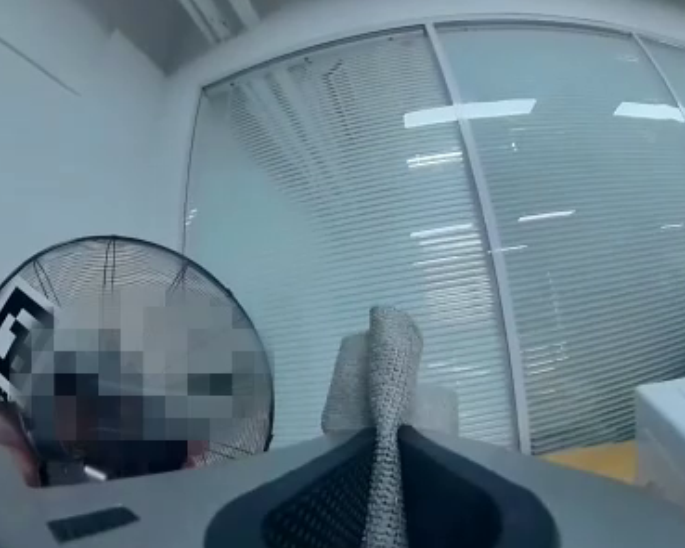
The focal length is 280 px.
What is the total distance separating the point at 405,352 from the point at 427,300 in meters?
0.703

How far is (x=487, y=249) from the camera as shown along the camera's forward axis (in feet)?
2.462

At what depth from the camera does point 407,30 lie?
954 mm

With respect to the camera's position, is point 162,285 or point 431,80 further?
point 431,80

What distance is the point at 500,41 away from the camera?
2.770 ft

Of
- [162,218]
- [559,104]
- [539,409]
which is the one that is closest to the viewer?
[539,409]

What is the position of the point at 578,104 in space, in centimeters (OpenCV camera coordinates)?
(82.7, -63.9, 71.9)

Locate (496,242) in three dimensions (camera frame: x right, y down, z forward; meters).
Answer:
(0.444, -0.097, 0.734)

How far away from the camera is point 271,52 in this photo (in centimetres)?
109.1

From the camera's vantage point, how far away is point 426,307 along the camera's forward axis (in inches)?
30.50

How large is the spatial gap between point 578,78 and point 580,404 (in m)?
1.185

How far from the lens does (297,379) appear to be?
84.1 cm

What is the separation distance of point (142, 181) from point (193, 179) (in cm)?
30.8

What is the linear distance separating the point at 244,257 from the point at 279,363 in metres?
0.377

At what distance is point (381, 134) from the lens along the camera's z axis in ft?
2.960

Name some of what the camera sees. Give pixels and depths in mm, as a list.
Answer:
- cloth [381, 431]: 93 mm

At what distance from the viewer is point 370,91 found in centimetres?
94.6

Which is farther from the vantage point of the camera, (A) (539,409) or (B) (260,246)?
(B) (260,246)
